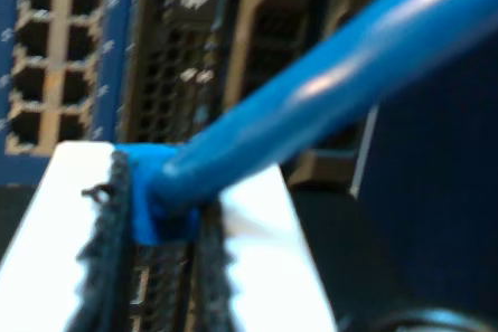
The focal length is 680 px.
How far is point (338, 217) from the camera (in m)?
0.088
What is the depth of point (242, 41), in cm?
21.7
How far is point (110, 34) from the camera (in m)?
0.221
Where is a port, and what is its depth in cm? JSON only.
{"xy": [76, 88], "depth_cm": 22.5}
